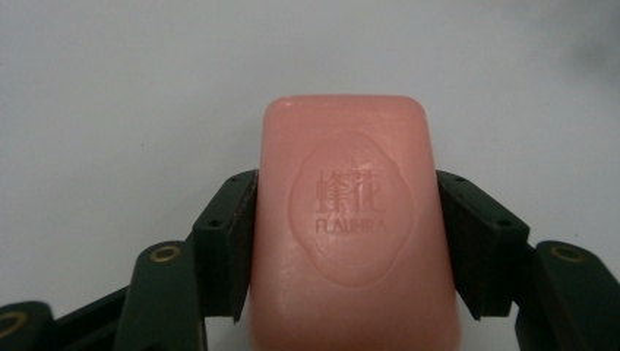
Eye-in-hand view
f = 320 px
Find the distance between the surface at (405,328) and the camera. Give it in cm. 6.6 centimetres
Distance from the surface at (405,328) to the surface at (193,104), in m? 0.122 metres
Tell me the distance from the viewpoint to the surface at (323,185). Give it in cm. 7.6 centimetres
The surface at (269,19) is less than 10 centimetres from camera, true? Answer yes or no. no
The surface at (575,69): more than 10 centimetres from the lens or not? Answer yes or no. yes
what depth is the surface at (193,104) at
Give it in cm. 14.1 centimetres
